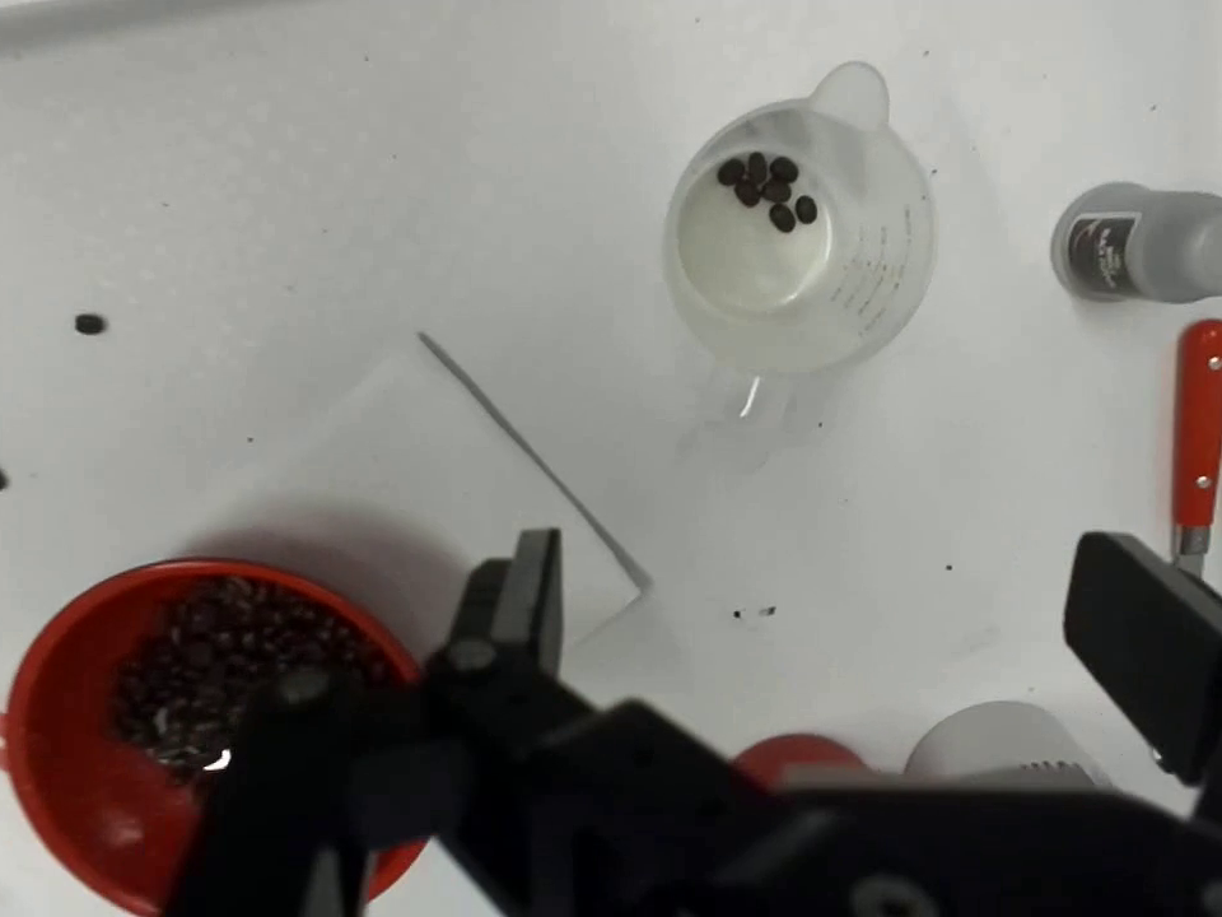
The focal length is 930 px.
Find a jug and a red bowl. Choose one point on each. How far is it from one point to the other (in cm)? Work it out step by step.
Jug: pixel (882, 287), depth ≈ 35.3 cm
Red bowl: pixel (46, 726), depth ≈ 35.0 cm
Offset across the image ≈ 35.5 cm
Depth offset = 35.3 − 35.0 = 0.3 cm
Total distance = √(offset across the image² + depth offset²) = √(35.5² + 0.3²) = 35.5 cm
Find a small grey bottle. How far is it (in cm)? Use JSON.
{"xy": [1169, 246], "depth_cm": 30.1}
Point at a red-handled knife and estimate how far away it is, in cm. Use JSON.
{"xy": [1206, 401], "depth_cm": 37.3}
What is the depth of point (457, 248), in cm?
35.3
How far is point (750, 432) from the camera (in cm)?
37.9
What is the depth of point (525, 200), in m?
0.35
